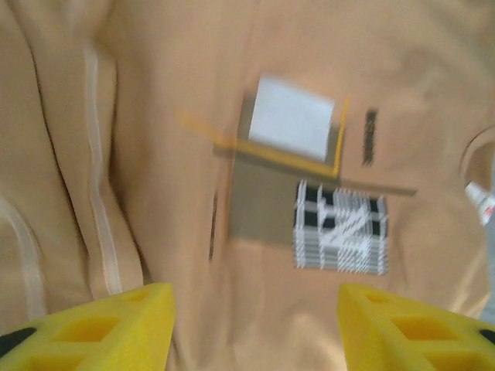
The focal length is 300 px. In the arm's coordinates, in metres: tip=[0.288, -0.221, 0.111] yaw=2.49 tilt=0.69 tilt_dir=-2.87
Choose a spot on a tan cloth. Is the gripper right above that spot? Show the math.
Tan cloth: pixel (98, 73)
Where the gripper would land: (188, 260)
Offset right in the picture ~ -0.049 m
Offset up in the picture ~ 0.102 m
Picture right, in the arm's axes = (cos(yaw), sin(yaw)) = (cos(2.49), sin(2.49)) = (-0.795, 0.606)
Picture up, in the arm's axes = (-sin(yaw), cos(yaw)) = (-0.606, -0.795)
Move = offset right * picture right + offset up * picture up = -0.049 * (-0.795, 0.606) + 0.102 * (-0.606, -0.795) = (-0.023, -0.111) m
New position = tip + move = (0.288, -0.221) + (-0.023, -0.111) = (0.265, -0.332) m
Distance to move = sqrt((-0.023)**2 + (-0.111)**2) = 0.113 m
Lined up (within 0.02 m)? 0.113 >= 0.02, so no
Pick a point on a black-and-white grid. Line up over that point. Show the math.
Black-and-white grid: pixel (339, 223)
Where the gripper would land: (188, 260)
Offset right in the picture ~ 0.107 m
Offset up in the picture ~ 0.019 m
Picture right, in the arm's axes = (cos(yaw), sin(yaw)) = (cos(2.49), sin(2.49)) = (-0.795, 0.606)
Picture up, in the arm's axes = (-sin(yaw), cos(yaw)) = (-0.606, -0.795)
Move = offset right * picture right + offset up * picture up = 0.107 * (-0.795, 0.606) + 0.019 * (-0.606, -0.795) = (-0.097, 0.050) m
New position = tip + move = (0.288, -0.221) + (-0.097, 0.050) = (0.191, -0.171) m
Distance to move = sqrt((-0.097)**2 + 0.050**2) = 0.109 m
Lined up to begin with (within 0.02 m)? 0.109 >= 0.02, so no
